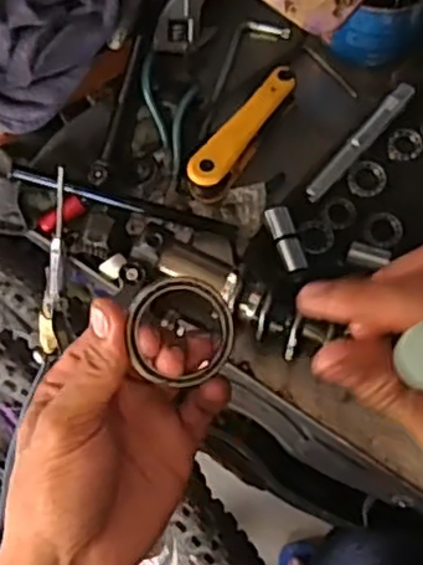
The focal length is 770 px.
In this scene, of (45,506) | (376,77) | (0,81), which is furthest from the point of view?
(376,77)

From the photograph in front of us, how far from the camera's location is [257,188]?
2.051 feet

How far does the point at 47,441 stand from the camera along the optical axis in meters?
0.35

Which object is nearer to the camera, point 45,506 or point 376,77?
point 45,506

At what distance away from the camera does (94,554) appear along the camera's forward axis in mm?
357

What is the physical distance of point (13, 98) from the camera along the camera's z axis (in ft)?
1.91

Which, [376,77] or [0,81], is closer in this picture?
[0,81]

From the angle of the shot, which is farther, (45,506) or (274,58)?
(274,58)

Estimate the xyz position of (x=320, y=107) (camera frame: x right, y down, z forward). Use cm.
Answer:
(9.5, -15.3, 66.7)

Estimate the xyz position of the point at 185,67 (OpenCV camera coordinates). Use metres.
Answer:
(-0.023, -0.188, 0.667)

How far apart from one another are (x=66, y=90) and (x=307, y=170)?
8.04 inches

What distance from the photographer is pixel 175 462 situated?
0.39 metres

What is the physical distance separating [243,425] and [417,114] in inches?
15.41

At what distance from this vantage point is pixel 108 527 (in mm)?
359

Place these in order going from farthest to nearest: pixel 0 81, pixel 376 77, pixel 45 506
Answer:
pixel 376 77 > pixel 0 81 > pixel 45 506

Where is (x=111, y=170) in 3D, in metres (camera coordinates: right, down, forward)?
(-0.081, -0.091, 0.622)

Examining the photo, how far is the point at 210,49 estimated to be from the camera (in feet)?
2.20

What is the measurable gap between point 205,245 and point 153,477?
0.900 ft

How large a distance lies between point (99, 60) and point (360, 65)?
22.5 cm

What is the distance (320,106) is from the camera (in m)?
0.67

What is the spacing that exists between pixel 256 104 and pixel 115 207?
0.460 feet

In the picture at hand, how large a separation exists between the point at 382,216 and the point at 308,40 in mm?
176

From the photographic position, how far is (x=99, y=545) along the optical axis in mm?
357
